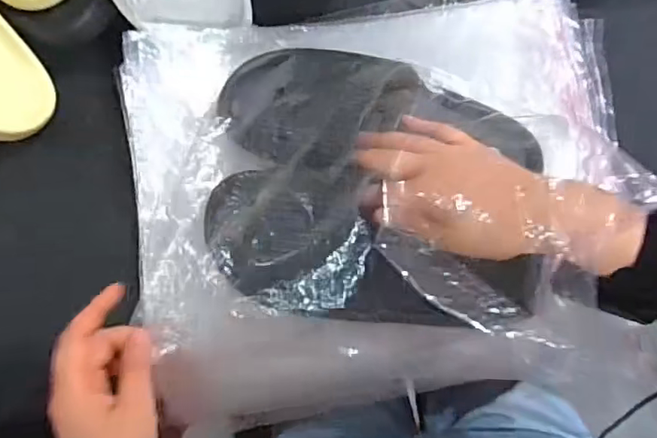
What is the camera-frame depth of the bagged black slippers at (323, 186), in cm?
39.1
